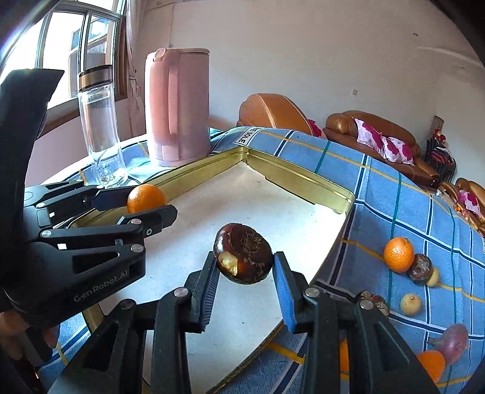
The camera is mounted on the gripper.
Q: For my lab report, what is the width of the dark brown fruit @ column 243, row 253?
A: about 0.04 m
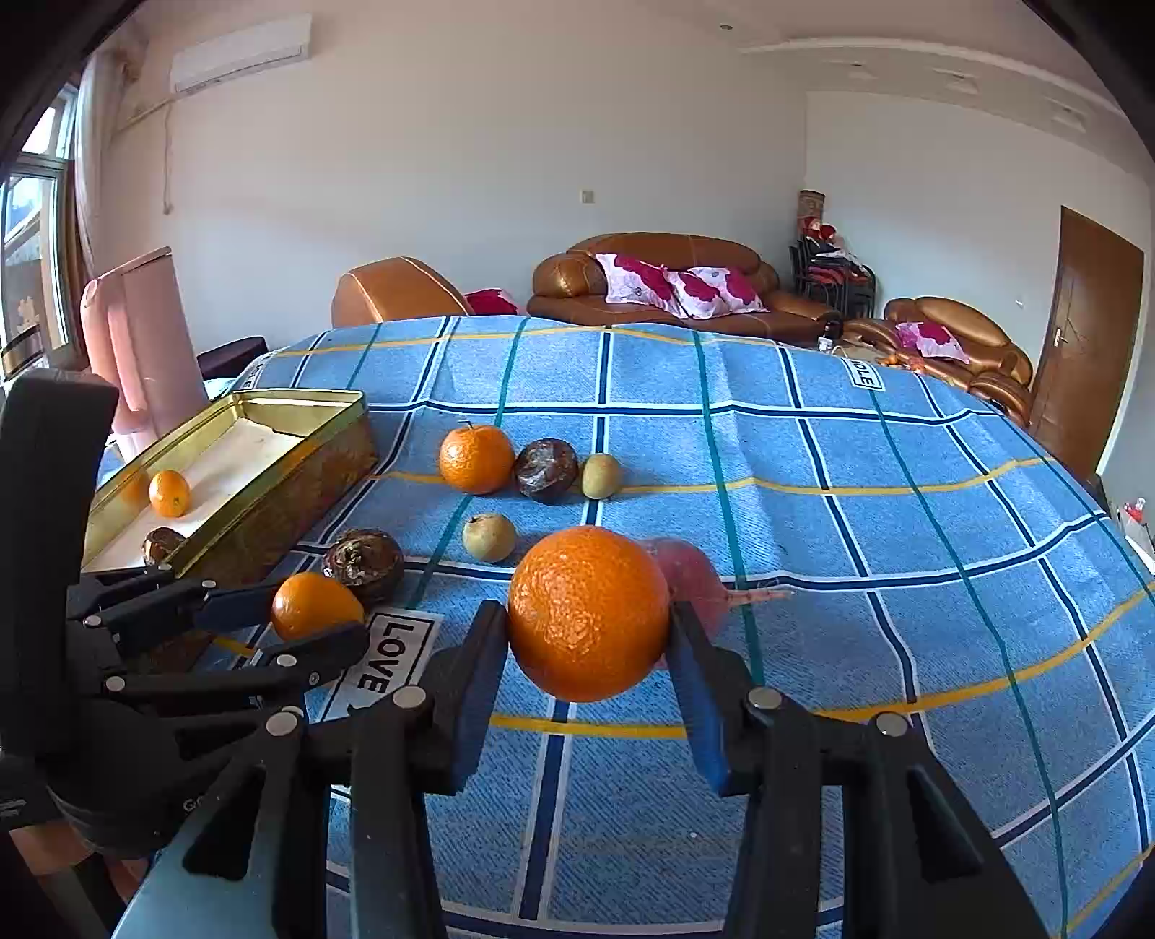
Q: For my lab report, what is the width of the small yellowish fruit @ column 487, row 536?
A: about 0.03 m
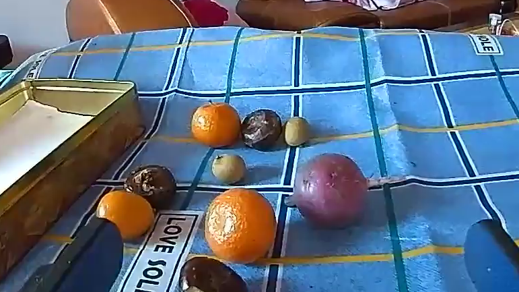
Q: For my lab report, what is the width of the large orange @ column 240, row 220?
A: about 0.04 m
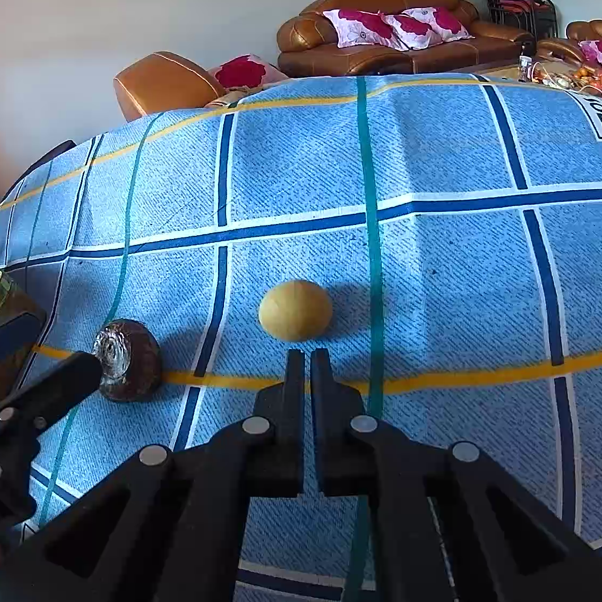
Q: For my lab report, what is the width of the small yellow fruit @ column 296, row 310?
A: about 0.03 m
